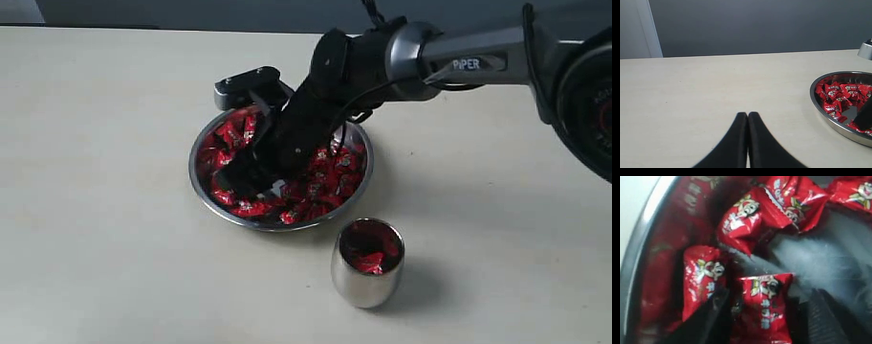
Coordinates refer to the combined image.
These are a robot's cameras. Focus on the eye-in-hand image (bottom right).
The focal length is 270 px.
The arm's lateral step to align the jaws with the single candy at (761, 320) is 4 mm left.
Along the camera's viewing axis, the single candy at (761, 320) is 120 mm out.
